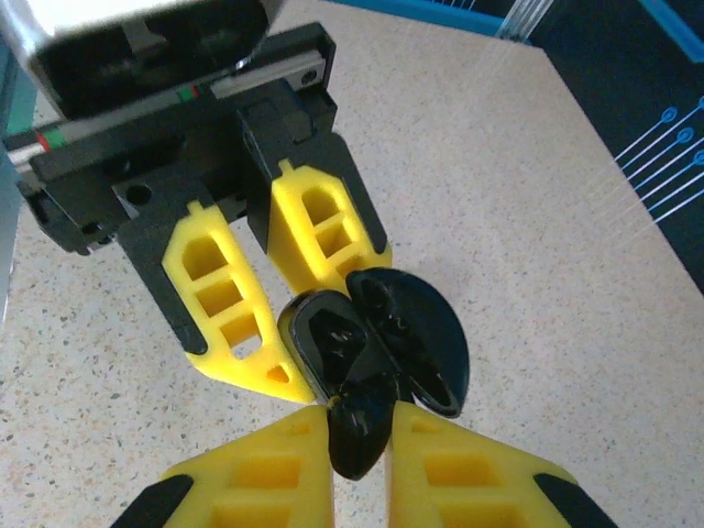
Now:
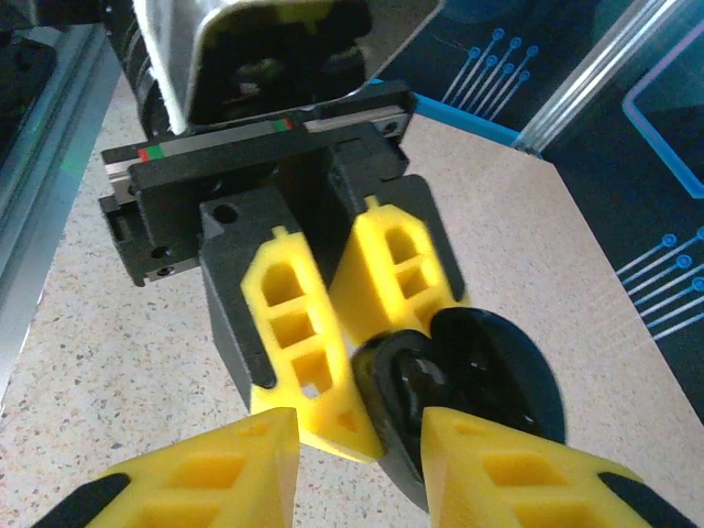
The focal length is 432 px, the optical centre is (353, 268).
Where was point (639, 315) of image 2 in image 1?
[640, 199]
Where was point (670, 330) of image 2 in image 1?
[671, 211]
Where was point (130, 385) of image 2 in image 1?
[119, 339]
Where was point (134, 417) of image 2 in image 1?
[128, 367]
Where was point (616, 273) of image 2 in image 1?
[615, 159]
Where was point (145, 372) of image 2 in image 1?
[132, 324]
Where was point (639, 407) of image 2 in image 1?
[640, 292]
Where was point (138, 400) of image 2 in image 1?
[129, 352]
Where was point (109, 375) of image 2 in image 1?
[96, 332]
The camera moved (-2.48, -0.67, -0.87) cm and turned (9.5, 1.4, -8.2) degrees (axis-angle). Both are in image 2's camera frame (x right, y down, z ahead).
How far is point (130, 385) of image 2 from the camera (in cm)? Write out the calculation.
In image 1: (119, 339)
Lens distortion: small
Without the rotation = (119, 339) rotated by (-9.5, -1.4, 8.2) degrees = (83, 379)
Parallax in x = 83 - 130 = -47 px
Pixels from centre = 83 - 353 = -270 px
Depth = (focal length × move right - pixels from centre × move ahead) / parallax = (432 × (-2.48) - (-270) × (-0.87)) / (-47) = (-1071.36 - 234.9) / (-47) = -1306.26 / (-47) = 27.8 cm
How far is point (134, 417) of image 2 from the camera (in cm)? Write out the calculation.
In image 1: (128, 367)
Lens distortion: small
Without the rotation = (128, 367) rotated by (-9.5, -1.4, 8.2) degrees = (85, 411)
Parallax in x = 85 - 134 = -49 px
Pixels from centre = 85 - 353 = -268 px
Depth = (focal length × move right - pixels from centre × move ahead) / parallax = (432 × (-2.48) - (-268) × (-0.87)) / (-49) = (-1071.36 - 233.16) / (-49) = -1304.52 / (-49) = 26.6 cm
